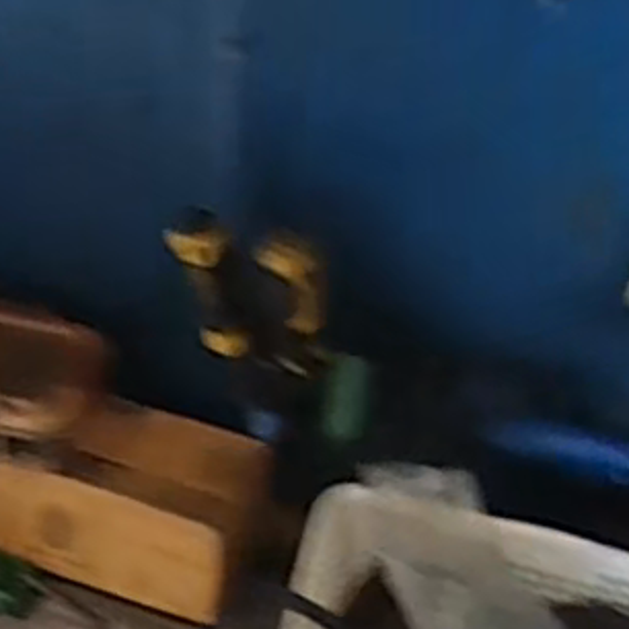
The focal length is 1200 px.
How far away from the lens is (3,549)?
29.74 inches

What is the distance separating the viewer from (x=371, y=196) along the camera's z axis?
665mm

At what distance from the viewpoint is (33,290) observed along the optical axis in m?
0.77

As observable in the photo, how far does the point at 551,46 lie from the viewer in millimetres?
584

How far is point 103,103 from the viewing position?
68.4cm

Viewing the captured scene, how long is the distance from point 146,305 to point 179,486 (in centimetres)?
11.3

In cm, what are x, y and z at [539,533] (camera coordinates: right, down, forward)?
(12.1, 11.8, 64.2)

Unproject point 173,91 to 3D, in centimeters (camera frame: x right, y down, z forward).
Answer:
(-7.6, -11.7, 66.0)

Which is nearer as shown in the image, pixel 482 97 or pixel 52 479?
pixel 482 97

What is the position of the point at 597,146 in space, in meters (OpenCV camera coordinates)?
(0.138, -0.080, 0.611)

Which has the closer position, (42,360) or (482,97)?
(482,97)

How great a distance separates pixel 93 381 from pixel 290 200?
0.17m

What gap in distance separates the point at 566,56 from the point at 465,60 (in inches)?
1.88

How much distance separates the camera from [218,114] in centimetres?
65.5

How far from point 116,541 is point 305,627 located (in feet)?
0.64

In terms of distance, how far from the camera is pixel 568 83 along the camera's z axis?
1.941 ft

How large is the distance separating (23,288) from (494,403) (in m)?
0.31

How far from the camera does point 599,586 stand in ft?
2.07

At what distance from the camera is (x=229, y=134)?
66.0 centimetres

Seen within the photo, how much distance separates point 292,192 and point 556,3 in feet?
0.58
